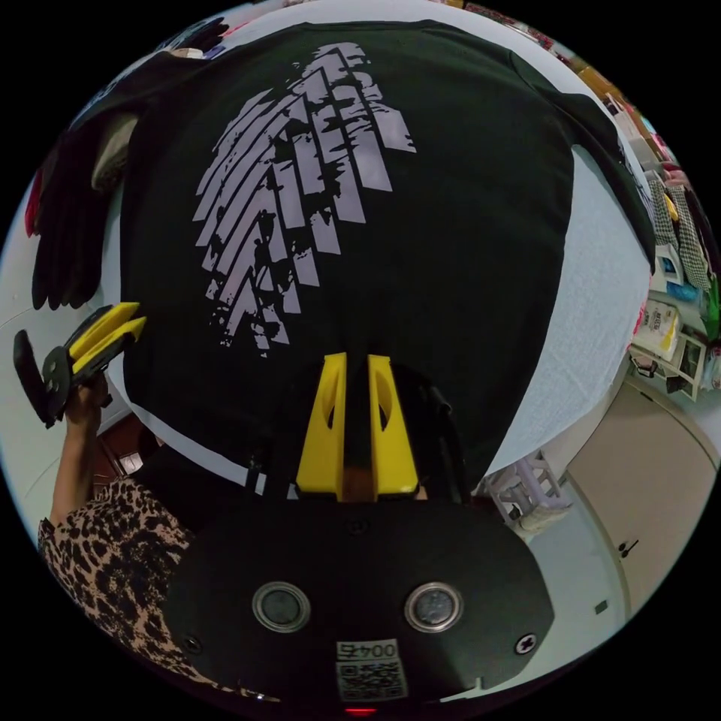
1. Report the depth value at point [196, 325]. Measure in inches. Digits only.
7.4
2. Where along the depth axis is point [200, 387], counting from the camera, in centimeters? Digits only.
21.6
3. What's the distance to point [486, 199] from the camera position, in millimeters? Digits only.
119
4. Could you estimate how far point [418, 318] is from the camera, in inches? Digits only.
6.3
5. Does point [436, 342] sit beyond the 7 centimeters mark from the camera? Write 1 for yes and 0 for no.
1
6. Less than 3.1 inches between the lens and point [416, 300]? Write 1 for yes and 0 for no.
0
